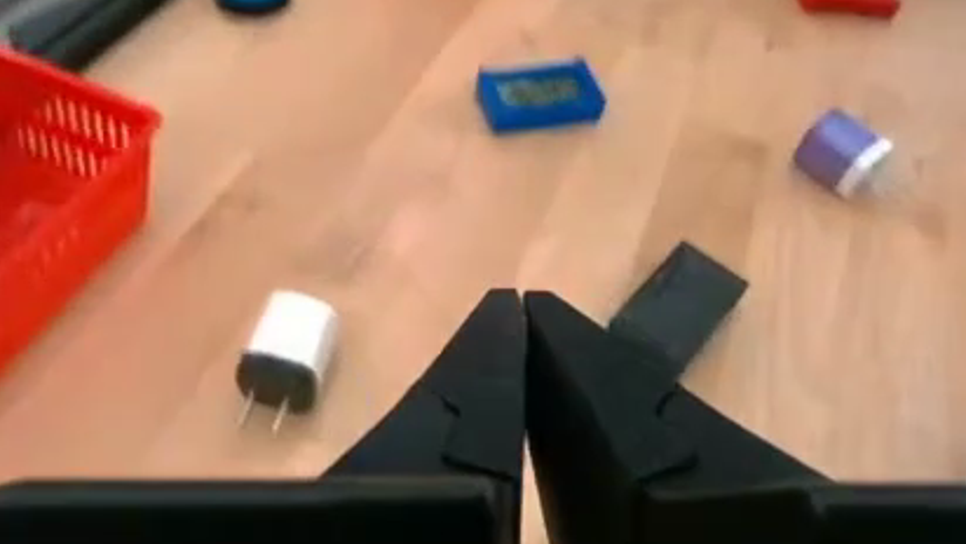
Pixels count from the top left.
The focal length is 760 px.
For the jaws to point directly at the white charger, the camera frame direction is down.
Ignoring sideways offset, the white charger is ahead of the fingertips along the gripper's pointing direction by 138 millimetres.
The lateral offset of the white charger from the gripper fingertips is 67 millimetres to the left.
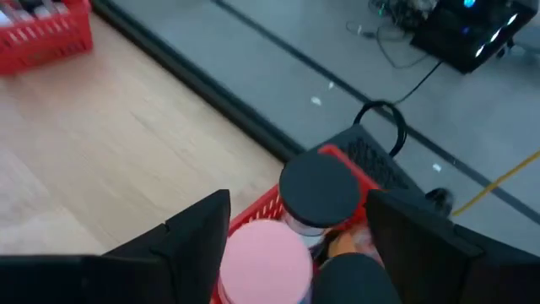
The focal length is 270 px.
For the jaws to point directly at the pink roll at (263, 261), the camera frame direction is down.
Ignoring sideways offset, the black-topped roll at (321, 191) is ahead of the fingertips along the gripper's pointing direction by 42 millimetres.
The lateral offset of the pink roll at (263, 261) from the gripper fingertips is 14 millimetres to the left.
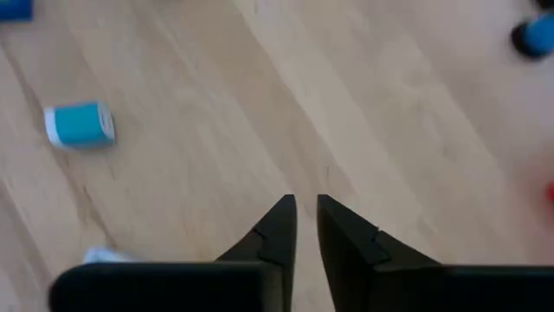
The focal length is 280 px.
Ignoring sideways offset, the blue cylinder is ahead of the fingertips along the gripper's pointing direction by 99 millimetres.
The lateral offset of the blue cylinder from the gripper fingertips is 154 millimetres to the left.
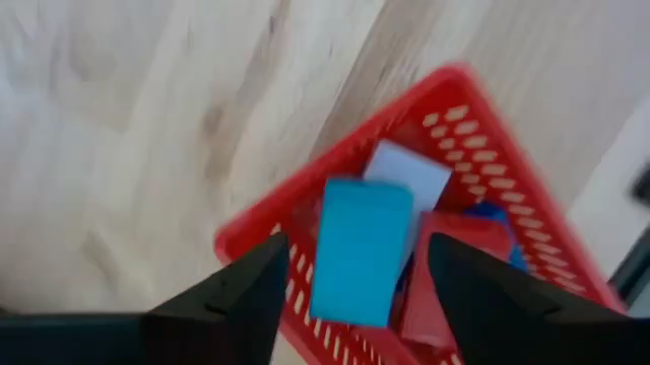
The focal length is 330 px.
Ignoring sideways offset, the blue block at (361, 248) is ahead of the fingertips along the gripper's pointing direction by 17 millimetres.
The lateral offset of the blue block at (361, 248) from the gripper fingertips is 3 millimetres to the right.
